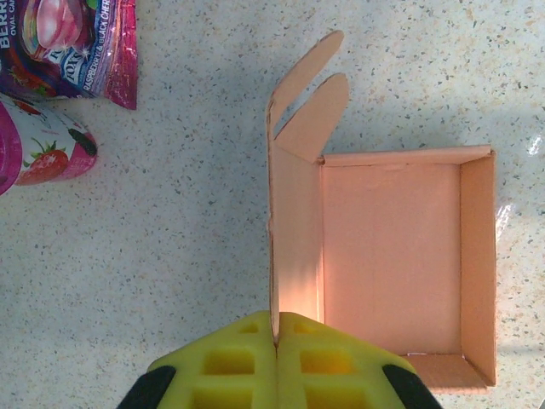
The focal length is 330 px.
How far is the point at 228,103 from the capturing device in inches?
10.57

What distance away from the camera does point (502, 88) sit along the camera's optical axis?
0.224 meters

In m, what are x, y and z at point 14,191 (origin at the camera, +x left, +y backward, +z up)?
(0.256, -0.326, 0.016)

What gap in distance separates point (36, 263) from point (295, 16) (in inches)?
13.11

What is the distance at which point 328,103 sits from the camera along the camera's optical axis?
17.0cm

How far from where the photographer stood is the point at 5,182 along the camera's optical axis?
20.9 centimetres

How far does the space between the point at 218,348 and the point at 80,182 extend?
29.5cm

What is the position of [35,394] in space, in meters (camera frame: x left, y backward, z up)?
(0.252, -0.349, -0.196)

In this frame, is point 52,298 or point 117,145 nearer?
point 117,145

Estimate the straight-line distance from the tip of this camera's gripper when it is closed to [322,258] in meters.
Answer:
0.161

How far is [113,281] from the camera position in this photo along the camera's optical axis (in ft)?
1.023

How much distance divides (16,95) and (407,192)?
0.328m

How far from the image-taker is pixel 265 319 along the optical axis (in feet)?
0.278

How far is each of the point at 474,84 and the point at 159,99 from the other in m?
0.241

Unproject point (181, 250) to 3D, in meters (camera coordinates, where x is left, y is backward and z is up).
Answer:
(0.081, -0.292, -0.037)

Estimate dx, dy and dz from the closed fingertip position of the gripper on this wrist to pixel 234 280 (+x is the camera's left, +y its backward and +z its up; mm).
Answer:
(35, -191, -27)

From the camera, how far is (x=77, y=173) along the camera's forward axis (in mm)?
290

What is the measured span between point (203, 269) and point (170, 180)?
0.082 m

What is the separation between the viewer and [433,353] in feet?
0.798

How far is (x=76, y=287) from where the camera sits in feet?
1.056

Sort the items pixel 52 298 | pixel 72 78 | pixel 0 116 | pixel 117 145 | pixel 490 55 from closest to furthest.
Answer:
pixel 0 116
pixel 490 55
pixel 72 78
pixel 117 145
pixel 52 298

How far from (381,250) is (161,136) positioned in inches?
7.94

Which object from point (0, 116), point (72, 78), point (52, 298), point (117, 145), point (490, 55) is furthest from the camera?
point (52, 298)

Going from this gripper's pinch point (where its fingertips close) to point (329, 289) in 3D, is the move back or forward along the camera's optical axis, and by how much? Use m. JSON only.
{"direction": "forward", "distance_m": 0.159}

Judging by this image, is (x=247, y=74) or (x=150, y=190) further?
(x=150, y=190)

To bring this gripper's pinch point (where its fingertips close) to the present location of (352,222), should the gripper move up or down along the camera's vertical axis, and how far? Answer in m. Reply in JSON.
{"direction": "up", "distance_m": 0.024}
